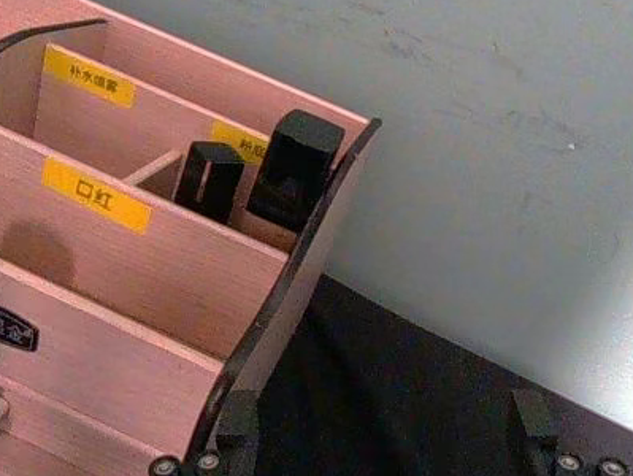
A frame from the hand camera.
Question: Check whether the distance from the camera to the surface at column 191, row 238 exceeds 200 mm. (Y/N)
Answer: Y

Question: How far is it from the surface at column 365, row 205 over to the surface at column 135, row 232 in mm? A rough figure will do.
Answer: Somewhere around 200 mm.

Question: Which is further into the scene, the surface at column 135, row 232 or the surface at column 451, row 295?
Answer: The surface at column 451, row 295.

Question: What depth would a depth sensor at the camera report for the surface at column 625, row 159 in mm? A rough figure will do.
Answer: 364 mm or so.

